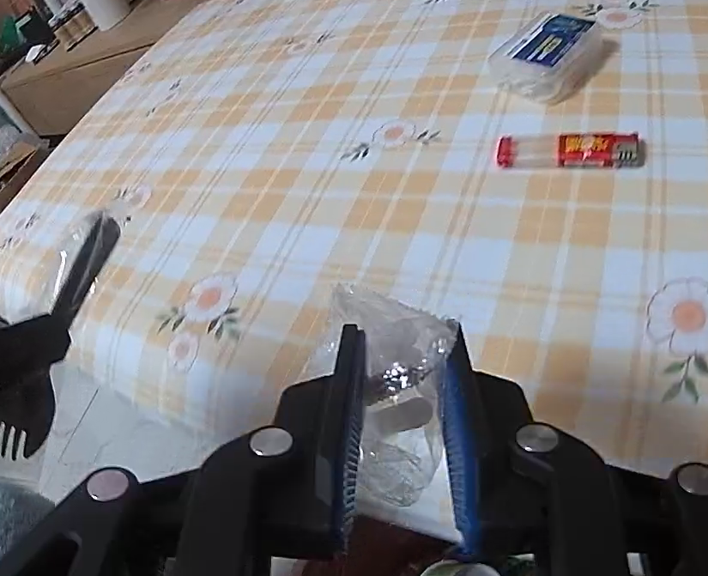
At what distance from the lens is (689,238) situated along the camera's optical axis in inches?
8.72

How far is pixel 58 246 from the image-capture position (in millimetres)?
451

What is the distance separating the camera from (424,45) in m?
0.41

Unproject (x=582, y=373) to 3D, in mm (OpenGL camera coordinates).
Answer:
(97, -39, -211)

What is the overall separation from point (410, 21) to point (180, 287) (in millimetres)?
317

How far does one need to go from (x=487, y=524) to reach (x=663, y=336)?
6.97 inches

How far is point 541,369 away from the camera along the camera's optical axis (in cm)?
22.0

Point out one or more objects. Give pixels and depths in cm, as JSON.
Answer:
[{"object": "wrapper", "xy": [90, 254], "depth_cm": 18.6}, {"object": "red tube", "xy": [571, 153], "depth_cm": 27.0}, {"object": "blue label", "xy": [549, 52], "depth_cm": 30.2}]

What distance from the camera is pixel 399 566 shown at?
55.5 cm

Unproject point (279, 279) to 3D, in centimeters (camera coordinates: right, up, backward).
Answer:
(-4.4, 0.5, -31.4)

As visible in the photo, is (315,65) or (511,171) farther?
(315,65)

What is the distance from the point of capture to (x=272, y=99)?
451 millimetres

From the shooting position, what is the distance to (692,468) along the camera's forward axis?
0.227 ft

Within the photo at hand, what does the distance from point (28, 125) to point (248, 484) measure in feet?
6.40

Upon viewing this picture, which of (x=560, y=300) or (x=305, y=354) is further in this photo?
(x=305, y=354)

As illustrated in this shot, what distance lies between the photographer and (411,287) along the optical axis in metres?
0.27

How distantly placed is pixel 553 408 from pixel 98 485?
0.18 metres

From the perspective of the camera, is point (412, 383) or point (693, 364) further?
point (693, 364)
